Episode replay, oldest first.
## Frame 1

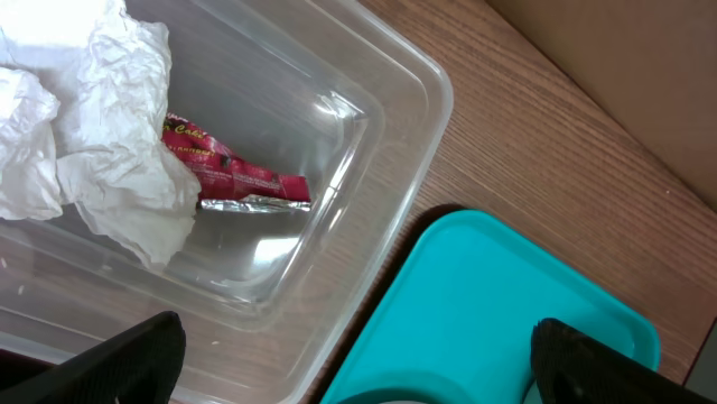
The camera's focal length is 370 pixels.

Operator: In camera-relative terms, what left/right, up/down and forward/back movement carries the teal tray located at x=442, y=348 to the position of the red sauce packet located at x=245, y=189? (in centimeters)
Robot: 13.9 cm left, 13.2 cm up, 9.3 cm back.
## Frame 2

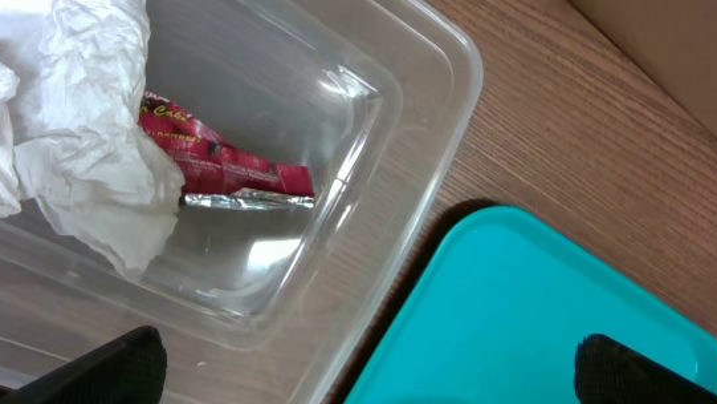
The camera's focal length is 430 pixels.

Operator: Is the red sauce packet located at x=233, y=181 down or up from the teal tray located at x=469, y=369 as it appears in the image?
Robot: Up.
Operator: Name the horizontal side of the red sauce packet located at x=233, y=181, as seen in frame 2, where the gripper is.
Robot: Right.
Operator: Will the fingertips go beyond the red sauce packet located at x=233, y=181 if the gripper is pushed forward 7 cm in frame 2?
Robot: No.
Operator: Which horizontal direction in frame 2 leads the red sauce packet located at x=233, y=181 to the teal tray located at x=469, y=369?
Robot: Right.
